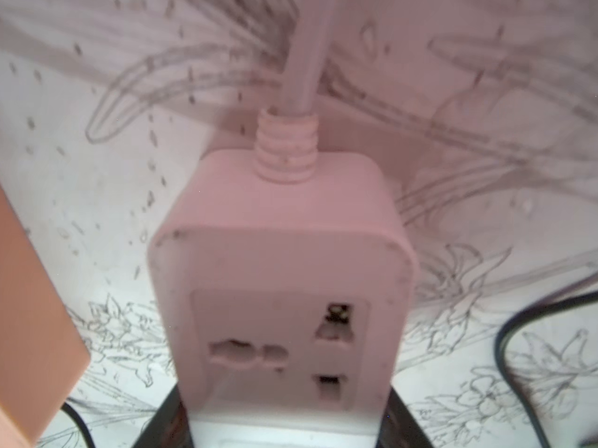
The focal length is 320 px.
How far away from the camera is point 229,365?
0.070 m

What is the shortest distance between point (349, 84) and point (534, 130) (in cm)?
4.2

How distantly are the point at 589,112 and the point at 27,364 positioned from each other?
16.1 centimetres

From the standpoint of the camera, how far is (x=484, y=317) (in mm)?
100

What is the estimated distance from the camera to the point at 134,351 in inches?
4.62

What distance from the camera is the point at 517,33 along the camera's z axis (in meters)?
0.063

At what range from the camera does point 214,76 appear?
6.9 centimetres

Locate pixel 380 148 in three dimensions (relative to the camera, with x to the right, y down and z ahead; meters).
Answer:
(0.019, -0.017, 0.076)

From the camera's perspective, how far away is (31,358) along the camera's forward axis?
0.096 metres

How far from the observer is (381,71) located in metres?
0.068

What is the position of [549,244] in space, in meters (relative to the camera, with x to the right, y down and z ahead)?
(0.065, 0.005, 0.087)

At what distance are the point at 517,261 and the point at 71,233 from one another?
0.129 meters

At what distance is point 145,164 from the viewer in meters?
0.081

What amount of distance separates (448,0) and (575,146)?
0.043 m

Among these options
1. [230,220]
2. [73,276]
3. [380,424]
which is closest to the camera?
[230,220]

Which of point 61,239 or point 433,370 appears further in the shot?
point 433,370

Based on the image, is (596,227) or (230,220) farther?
(596,227)

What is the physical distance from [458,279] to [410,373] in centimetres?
4.2

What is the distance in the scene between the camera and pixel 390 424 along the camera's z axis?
0.254 feet

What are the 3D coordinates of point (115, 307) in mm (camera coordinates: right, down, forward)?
(-64, 27, 107)

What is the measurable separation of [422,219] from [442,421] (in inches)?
3.56

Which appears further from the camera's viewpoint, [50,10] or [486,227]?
[486,227]

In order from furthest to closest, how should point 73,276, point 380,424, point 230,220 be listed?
point 73,276, point 380,424, point 230,220
